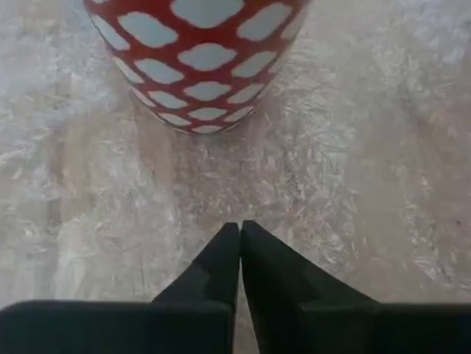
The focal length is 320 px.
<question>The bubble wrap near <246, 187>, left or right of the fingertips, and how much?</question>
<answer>Approximately 7 millimetres right.</answer>
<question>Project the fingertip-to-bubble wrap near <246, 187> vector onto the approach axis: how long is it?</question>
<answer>Something like 40 millimetres.</answer>
